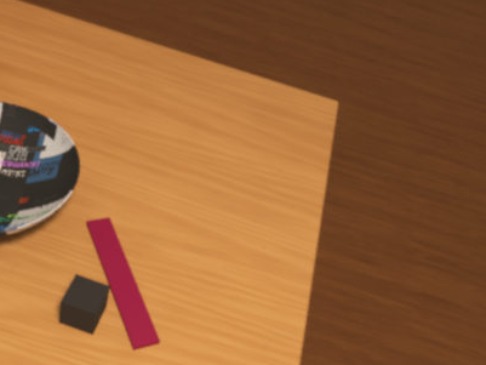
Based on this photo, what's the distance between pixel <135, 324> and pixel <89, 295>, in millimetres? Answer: 48
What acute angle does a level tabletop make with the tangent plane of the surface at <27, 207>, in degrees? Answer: 32
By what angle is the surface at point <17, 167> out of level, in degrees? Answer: 33
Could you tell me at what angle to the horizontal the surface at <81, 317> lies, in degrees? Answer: 89
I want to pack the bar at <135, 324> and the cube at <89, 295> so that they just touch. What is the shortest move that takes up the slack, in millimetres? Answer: 9
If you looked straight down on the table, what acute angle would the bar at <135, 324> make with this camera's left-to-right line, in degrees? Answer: 64
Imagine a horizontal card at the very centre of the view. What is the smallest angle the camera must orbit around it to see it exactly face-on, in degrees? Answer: 49
